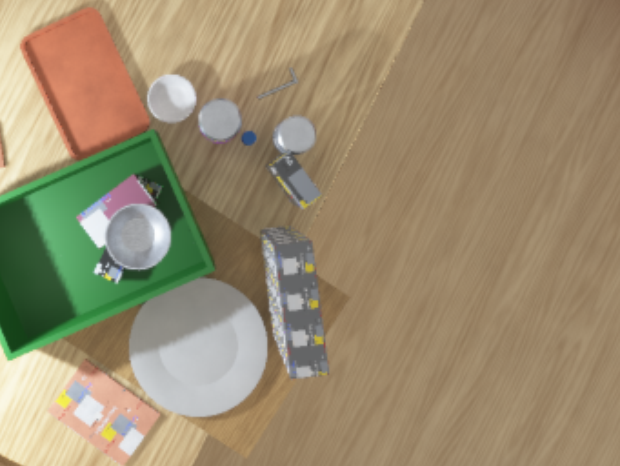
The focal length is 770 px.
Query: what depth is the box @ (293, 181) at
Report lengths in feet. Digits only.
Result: 4.1
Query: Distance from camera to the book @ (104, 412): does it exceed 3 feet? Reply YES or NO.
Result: YES
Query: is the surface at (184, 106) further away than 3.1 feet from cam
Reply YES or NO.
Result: YES
